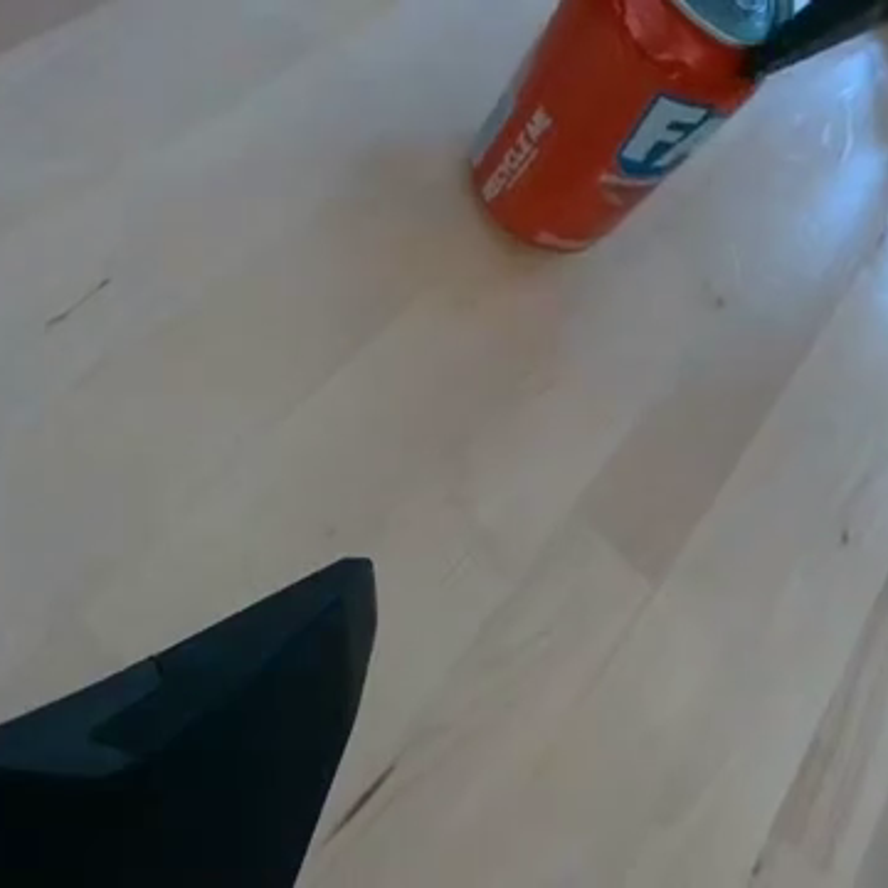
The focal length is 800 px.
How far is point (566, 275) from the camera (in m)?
0.326
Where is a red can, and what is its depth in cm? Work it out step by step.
Pixel: (632, 82)
Edges: (535, 46), (695, 145)
Size in pixels = √((695 - 535)² + (145 - 46)²) = 188 px
True size ≈ 6.1 cm
Distance = focal length × true size / size in pixels = 800 × 6.1 / 188 = 26.0 cm
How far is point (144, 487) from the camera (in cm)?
23.4
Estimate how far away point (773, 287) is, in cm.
38.2
